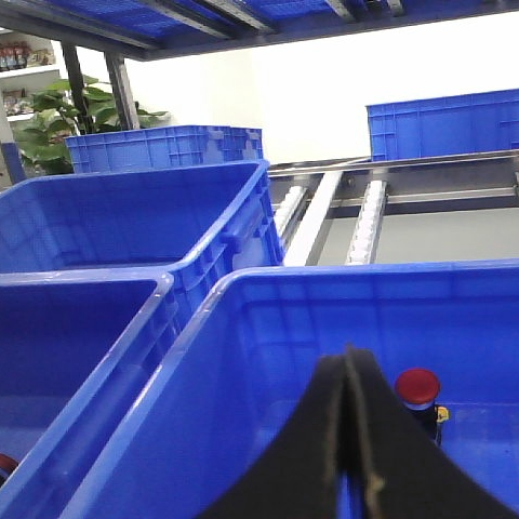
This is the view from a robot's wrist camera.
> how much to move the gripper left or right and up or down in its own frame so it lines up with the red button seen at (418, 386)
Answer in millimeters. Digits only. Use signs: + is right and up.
+68, -205
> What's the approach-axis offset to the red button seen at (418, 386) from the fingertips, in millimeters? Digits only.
294
